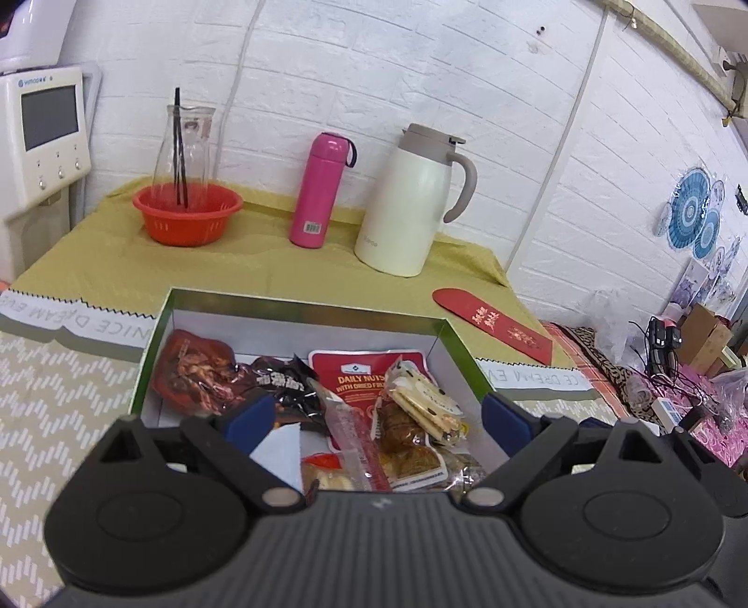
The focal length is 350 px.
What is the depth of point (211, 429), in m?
0.080
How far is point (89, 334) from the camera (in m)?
0.255
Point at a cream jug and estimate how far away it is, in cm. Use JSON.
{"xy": [403, 216], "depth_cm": 55.6}
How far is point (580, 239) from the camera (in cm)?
79.2
